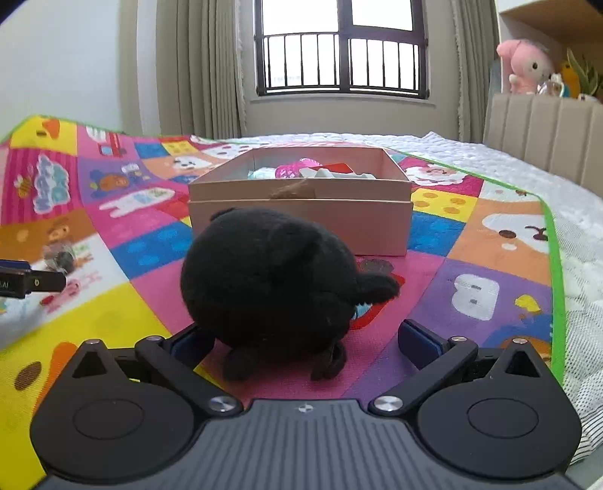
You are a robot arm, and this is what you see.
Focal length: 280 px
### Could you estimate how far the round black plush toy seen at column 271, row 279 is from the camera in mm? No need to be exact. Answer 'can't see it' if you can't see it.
That's 94 mm.

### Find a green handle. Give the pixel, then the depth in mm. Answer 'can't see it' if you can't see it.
can't see it

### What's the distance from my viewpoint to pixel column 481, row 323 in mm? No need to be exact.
Close to 148 mm.

